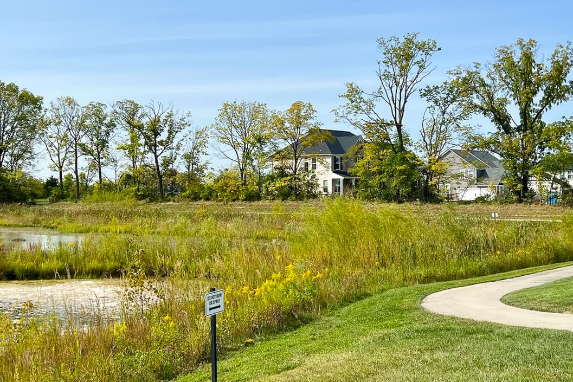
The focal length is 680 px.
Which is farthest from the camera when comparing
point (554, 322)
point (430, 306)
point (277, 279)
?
point (277, 279)

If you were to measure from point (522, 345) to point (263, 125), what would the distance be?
5318 centimetres

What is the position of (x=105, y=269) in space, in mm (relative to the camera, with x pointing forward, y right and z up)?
(18835, -5021, -2186)

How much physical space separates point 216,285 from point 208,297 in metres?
5.76

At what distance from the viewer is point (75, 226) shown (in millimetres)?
32854

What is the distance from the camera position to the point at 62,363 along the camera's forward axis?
8.08 m

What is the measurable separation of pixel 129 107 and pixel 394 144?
81.9ft

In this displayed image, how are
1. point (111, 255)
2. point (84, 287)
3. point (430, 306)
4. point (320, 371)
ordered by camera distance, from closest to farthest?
point (320, 371)
point (430, 306)
point (84, 287)
point (111, 255)

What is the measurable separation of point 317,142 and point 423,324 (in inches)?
2089

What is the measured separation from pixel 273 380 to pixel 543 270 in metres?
10.8

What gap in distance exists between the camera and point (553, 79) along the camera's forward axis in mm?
43771

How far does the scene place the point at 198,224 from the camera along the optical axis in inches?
1085

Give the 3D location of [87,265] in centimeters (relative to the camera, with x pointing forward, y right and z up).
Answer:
(1890, -554, -209)

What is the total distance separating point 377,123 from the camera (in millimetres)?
48544

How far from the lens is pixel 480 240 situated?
1849 cm

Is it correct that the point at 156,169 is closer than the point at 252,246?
No

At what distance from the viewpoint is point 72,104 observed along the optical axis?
66.4 m

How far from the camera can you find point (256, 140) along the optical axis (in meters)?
59.3

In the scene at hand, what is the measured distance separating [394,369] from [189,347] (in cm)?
340

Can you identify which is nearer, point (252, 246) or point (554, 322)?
point (554, 322)

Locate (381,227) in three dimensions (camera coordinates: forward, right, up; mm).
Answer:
(17014, 2383, -929)

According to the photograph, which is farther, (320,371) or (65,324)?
(65,324)

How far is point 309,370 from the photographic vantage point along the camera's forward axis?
281 inches
